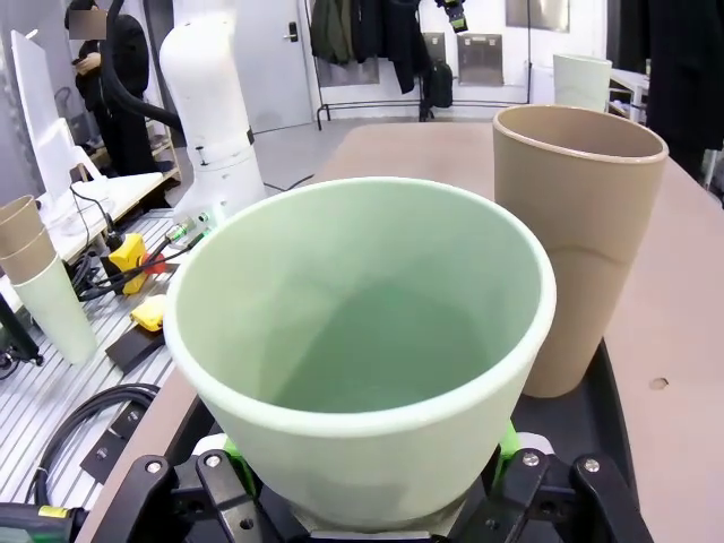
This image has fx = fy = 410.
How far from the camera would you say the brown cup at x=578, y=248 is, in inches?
6.3
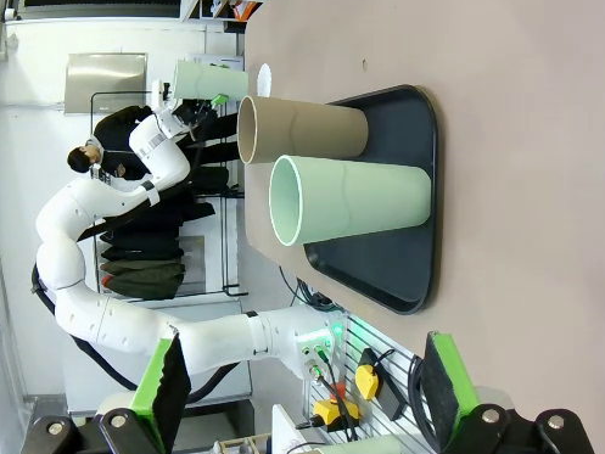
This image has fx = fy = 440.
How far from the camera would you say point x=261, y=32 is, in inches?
37.4
